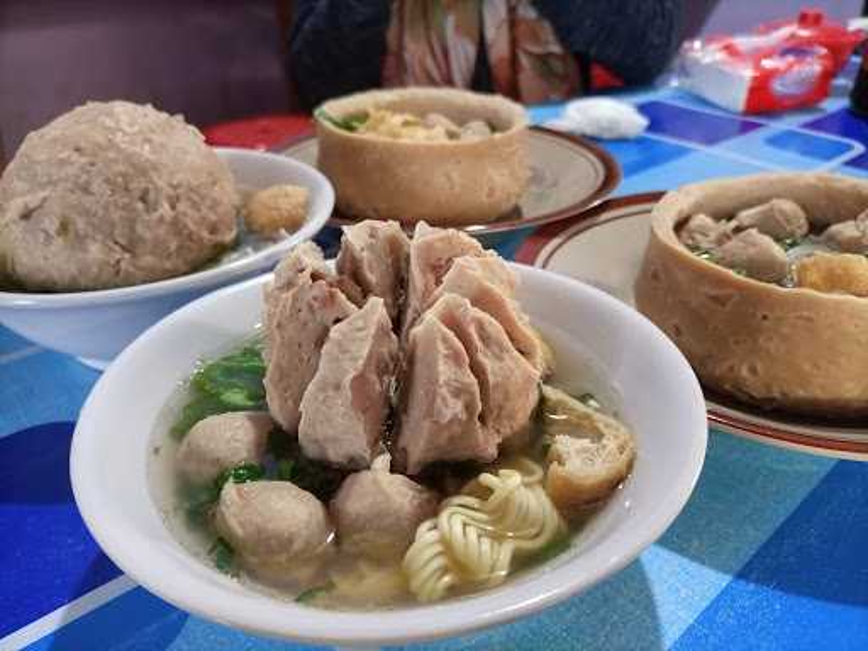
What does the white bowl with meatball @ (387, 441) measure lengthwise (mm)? Roughly 180 millimeters at its longest.
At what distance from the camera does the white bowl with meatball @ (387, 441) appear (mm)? The depth is 364 millimeters.
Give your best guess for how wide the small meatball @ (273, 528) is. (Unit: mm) I'd put it at 32 millimeters.
